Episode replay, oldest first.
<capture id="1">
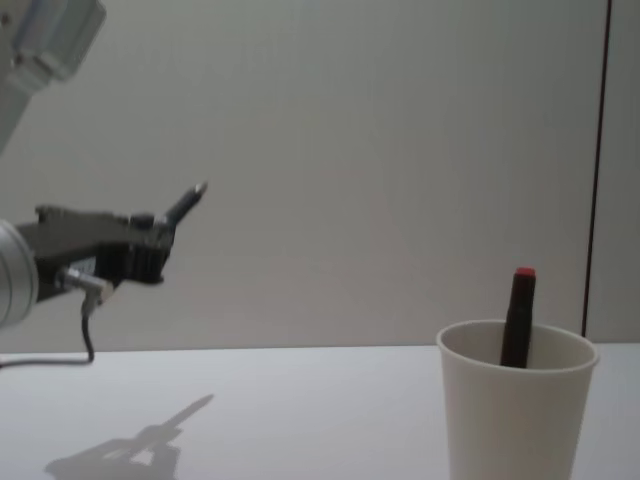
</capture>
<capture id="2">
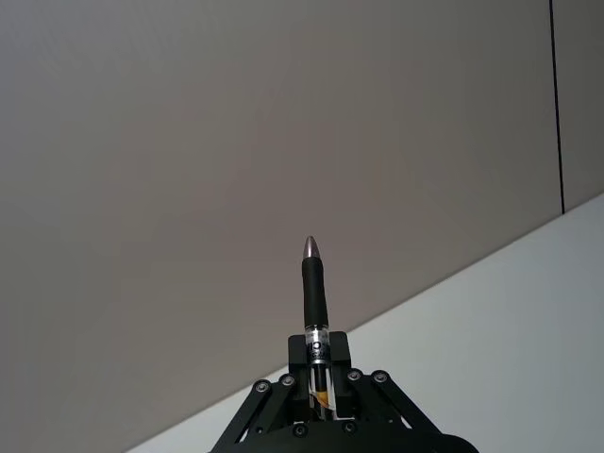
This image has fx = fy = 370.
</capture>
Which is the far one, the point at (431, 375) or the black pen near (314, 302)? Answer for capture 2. point at (431, 375)
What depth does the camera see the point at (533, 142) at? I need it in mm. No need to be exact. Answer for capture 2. 458
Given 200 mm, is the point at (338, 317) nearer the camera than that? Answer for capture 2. No.
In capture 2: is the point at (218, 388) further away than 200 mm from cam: Yes.
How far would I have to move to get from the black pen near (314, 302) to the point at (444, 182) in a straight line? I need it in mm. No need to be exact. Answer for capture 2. 300
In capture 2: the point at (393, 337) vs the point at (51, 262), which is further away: point at (393, 337)
